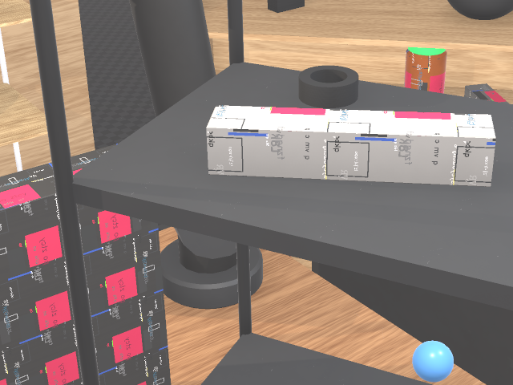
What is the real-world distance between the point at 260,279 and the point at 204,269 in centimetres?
7.5

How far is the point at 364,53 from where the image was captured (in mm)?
2017

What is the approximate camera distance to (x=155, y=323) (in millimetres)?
894

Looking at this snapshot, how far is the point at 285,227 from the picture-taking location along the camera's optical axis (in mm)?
621

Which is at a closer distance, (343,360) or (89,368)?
(89,368)

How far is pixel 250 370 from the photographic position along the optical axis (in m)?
0.99

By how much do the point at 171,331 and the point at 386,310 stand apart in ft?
1.41

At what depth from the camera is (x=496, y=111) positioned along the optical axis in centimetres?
77.9

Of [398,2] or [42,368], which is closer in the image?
[42,368]

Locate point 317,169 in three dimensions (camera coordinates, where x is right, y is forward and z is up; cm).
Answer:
(4.4, 67.5, 1.6)

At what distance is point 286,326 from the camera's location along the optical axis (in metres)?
1.08

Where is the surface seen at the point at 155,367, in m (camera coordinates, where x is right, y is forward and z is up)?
(-0.098, 0.916, -0.170)

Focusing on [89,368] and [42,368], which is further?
[42,368]

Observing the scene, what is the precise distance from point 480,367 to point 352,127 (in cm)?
70.5

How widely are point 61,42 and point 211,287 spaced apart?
1.16 meters

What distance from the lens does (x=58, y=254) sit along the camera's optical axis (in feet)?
2.63

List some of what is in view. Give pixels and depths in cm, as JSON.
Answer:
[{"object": "box", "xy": [352, 145], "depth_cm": 66.2}, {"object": "ball", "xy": [433, 361], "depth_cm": 96.6}]

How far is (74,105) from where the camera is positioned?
217.8 centimetres
